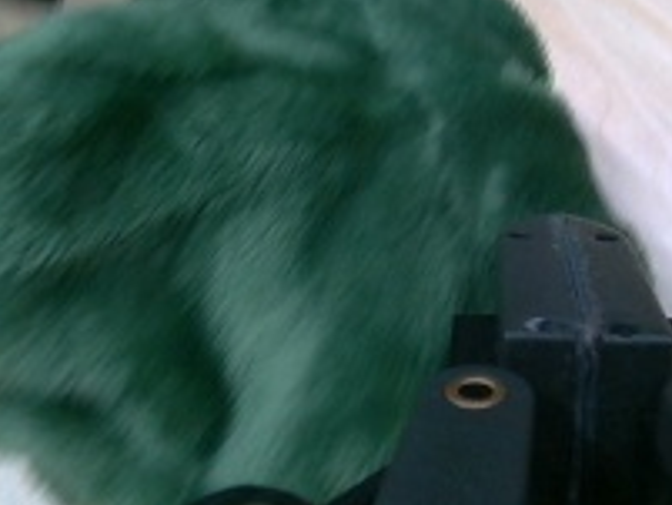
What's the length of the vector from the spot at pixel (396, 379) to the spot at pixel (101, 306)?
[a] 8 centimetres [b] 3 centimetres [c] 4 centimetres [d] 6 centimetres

c

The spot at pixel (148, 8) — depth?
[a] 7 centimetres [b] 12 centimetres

b

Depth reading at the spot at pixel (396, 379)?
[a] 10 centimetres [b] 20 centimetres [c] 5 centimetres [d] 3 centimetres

a

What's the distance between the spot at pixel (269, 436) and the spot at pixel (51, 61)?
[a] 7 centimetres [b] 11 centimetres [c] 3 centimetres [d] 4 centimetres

a

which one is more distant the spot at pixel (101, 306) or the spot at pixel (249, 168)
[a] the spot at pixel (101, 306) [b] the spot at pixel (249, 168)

b

